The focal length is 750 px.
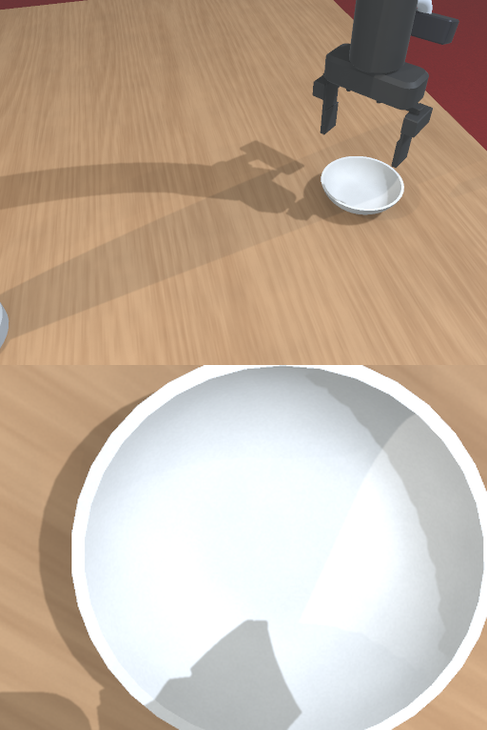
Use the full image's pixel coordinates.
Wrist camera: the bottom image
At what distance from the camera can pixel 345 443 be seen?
0.592 ft

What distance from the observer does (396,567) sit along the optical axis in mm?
189

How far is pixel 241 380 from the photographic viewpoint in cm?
16.4

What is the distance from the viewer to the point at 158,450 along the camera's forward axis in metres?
0.175

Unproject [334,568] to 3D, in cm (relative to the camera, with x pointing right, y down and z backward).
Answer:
(2.4, 0.5, -19.2)

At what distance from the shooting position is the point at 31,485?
195 millimetres

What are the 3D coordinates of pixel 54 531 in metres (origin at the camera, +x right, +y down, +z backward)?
(-0.049, -0.004, -0.199)

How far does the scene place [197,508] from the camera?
7.48 inches

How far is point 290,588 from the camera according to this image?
0.194 m

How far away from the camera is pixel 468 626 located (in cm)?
17.0
